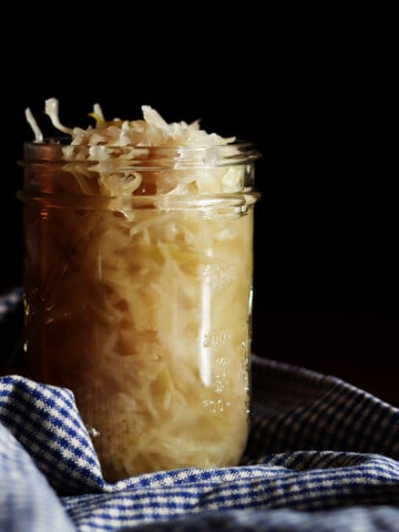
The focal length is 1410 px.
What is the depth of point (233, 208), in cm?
51.2
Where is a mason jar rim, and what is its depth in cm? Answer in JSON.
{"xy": [139, 154], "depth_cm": 49.0}
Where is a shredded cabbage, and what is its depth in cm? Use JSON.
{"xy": [145, 295], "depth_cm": 49.3}
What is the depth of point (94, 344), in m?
0.50
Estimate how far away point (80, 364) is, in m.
0.50
